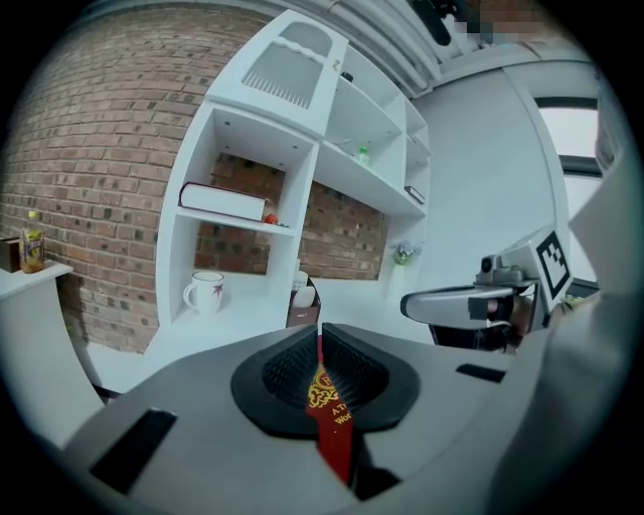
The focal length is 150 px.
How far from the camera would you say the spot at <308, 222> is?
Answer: Somewhere near 70.0 cm.
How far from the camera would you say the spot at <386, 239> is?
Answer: Somewhere near 91.6 cm.
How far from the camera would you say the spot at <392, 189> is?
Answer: Somewhere near 53.9 cm.
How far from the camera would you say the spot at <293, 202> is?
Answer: Somewhere near 39.6 cm.
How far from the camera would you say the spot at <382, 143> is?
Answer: Somewhere near 63.8 cm.
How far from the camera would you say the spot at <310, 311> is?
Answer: Somewhere near 40.7 cm.
